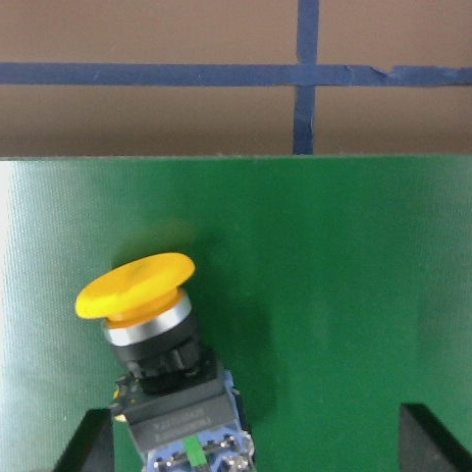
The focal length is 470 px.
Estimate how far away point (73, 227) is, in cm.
17.0
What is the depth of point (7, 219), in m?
0.169
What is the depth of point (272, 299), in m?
0.175
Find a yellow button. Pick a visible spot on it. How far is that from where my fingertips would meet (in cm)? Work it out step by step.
Where the fingertips would meet: pixel (252, 415), depth ≈ 16.0 cm
Yellow button: pixel (139, 290), depth ≈ 15.0 cm
Ahead = object depth - fingertip depth = 15.0 - 16.0 = -1.0 cm
Right of the fingertips ≈ -3.6 cm
Down from the fingertips ≈ -4.3 cm
Distance = √(ahead² + right² + down²) = √((-1.0)² + (-3.6)² + (-4.3)²) = 5.7 cm
